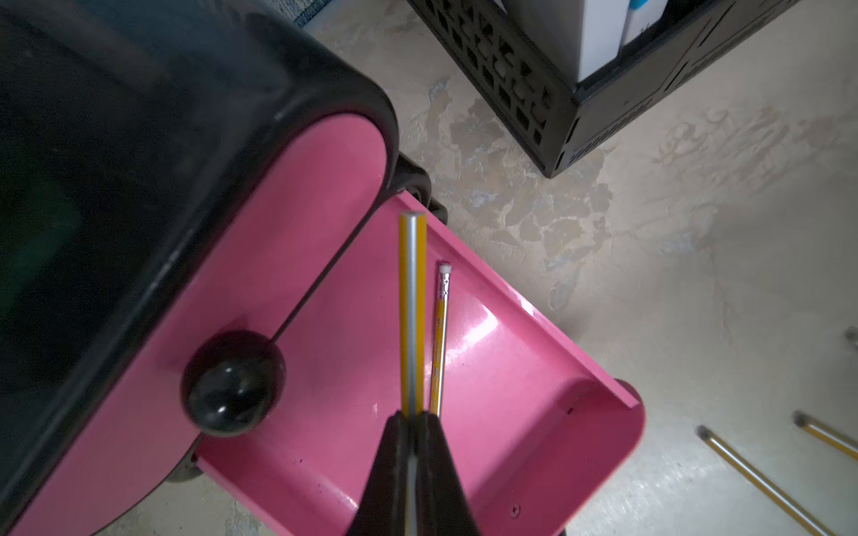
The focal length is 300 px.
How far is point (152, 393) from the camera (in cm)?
8.8
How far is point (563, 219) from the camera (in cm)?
21.8
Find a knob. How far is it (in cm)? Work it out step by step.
Position in the image: (233, 376)
Edge pixels: (195, 354), (268, 410)
Apparent span = √((268 − 195)² + (410 − 354)²) = 92 px
True span ≈ 2.7 cm
Distance from the camera = focal length × true span / apparent span = 300 × 2.7 / 92 = 8.8 cm
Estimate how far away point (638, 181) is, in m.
0.208
